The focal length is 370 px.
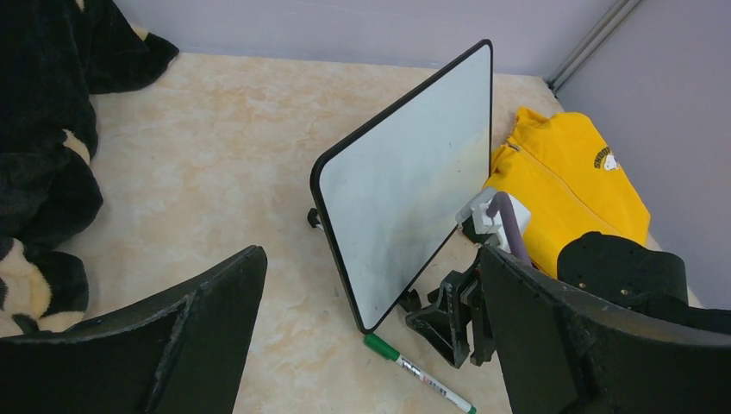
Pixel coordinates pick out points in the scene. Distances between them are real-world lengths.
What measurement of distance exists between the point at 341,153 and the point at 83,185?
0.845 feet

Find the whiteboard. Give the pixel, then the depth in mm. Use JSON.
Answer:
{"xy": [414, 185], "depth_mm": 373}

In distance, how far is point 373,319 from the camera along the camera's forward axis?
38.1 cm

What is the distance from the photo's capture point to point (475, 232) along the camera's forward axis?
0.979ft

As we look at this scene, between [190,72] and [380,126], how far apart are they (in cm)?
36.2

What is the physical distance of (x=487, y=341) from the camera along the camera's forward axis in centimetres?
32.6

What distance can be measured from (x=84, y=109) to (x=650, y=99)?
90.5cm

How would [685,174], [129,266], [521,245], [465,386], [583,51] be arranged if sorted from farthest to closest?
[583,51] > [685,174] > [465,386] > [129,266] > [521,245]

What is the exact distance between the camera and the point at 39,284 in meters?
0.28

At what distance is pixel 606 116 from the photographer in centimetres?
79.0

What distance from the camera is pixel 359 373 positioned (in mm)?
382

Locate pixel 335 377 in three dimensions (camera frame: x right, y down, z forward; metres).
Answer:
(-0.036, 0.171, 0.373)

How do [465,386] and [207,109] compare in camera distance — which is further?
[207,109]

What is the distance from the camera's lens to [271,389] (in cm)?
35.0

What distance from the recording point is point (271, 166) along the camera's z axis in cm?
48.3

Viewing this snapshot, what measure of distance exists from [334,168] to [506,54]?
642 millimetres

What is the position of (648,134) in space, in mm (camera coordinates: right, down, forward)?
(540, -142, 717)

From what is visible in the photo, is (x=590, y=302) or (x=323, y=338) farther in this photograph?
(x=323, y=338)
